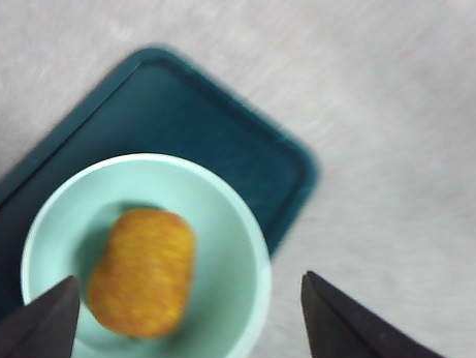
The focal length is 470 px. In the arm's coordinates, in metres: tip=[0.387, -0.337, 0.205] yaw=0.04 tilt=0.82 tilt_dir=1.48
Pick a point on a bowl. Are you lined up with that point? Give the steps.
Bowl: at (242, 288)
Where the gripper would land, going straight down: (155, 350)
Gap right in the picture: about 0.044 m
Gap up in the picture: about 0.029 m
Picture right, in the arm's axes = (cos(yaw), sin(yaw)) = (cos(0.04), sin(0.04)) = (0.999, 0.040)
Picture up, in the arm's axes = (-sin(yaw), cos(yaw)) = (-0.040, 0.999)
Move = gap right * picture right + gap up * picture up = 0.044 * (0.999, 0.040) + 0.029 * (-0.040, 0.999) = (0.043, 0.031) m
New position = tip + move = (0.387, -0.337) + (0.043, 0.031) = (0.430, -0.306) m
Distance to move = sqrt(0.043^2 + 0.031^2) = 0.053 m
Lined up (within 0.02 m)? 0.053 >= 0.02, so no
